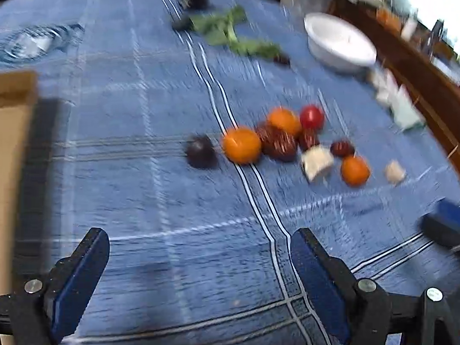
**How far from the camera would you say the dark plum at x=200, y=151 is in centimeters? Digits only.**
20.4

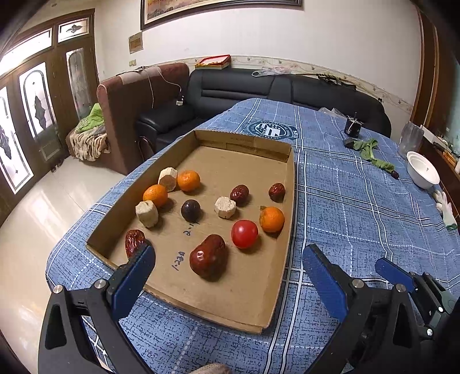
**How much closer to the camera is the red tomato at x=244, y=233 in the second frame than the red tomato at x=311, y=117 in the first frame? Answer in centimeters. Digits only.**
8.5

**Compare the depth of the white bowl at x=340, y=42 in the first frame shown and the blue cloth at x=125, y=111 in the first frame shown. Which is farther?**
white bowl

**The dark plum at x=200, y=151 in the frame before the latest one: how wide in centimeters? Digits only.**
2.4

